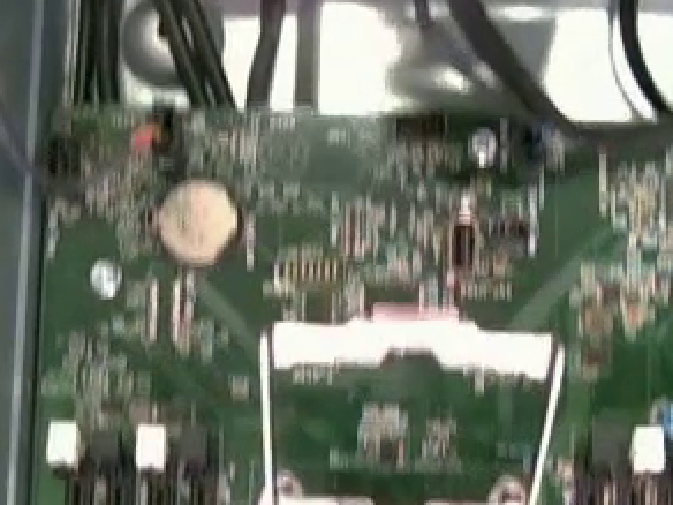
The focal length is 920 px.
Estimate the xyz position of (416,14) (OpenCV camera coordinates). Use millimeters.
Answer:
(22, -64, 248)

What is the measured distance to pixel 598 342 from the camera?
0.743ft

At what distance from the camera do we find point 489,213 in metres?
0.230

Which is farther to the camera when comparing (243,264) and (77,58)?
(77,58)

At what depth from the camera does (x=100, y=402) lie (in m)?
0.229

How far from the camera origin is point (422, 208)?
232 mm

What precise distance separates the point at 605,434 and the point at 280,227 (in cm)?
9.4

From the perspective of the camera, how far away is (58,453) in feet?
0.690

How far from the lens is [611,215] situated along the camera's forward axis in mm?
230

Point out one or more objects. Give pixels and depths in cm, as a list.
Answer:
- cpu cover (416, 342): 22.7 cm

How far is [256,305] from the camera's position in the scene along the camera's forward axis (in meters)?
0.230

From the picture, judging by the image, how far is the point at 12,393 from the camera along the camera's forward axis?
0.726 feet

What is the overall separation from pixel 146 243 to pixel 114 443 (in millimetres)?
52

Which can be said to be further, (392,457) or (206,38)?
(206,38)

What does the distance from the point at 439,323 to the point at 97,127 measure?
0.329ft

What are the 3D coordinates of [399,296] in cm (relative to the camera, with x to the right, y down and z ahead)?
(1.6, 1.1, 22.9)
